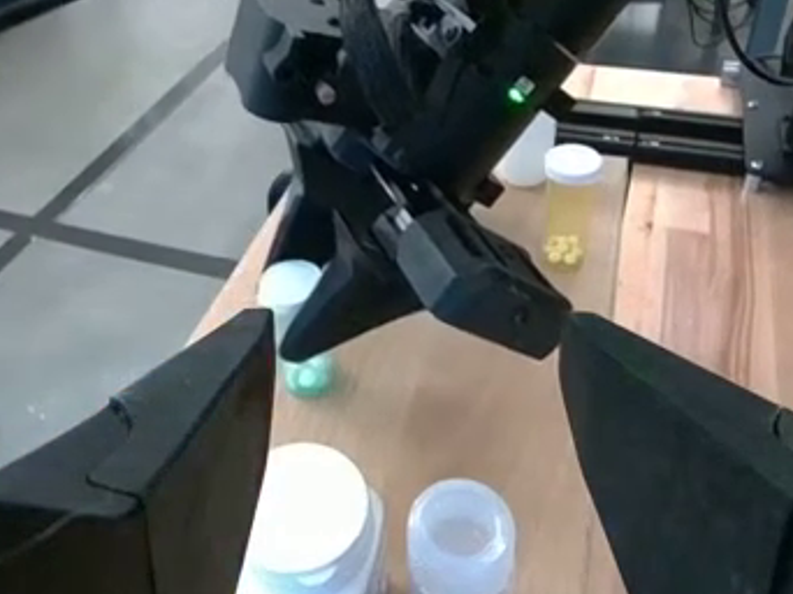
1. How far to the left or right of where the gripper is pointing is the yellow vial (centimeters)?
The sideways correction needed to align the end effector with the yellow vial is 9.1cm to the right.
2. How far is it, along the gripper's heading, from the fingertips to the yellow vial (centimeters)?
The fingertips would draw even with the yellow vial after a forward move of 25.6cm.
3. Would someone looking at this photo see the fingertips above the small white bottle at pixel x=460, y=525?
Yes.
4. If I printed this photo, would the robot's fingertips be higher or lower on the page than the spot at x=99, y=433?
The robot's fingertips are higher in the photo.
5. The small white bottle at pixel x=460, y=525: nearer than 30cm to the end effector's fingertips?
yes
